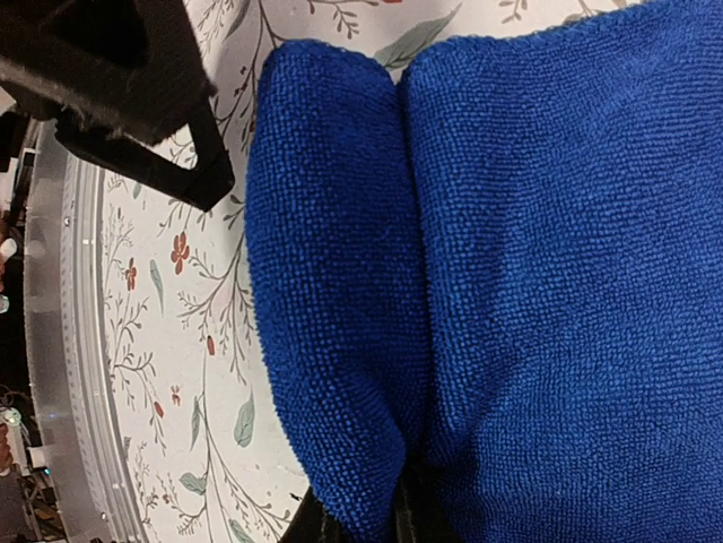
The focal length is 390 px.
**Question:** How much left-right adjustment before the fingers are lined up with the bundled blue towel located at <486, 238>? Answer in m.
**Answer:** 0.024 metres to the right.

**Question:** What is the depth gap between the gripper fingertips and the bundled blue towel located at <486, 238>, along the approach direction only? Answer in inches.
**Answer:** 0.4 inches.

